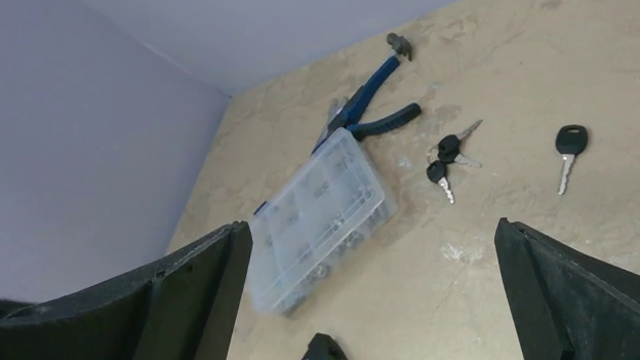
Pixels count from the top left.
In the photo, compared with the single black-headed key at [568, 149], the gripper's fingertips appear lower.
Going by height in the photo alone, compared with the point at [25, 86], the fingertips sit lower.
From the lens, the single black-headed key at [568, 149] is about 38.3 cm away.
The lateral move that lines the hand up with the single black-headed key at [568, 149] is 16.5 cm to the right.
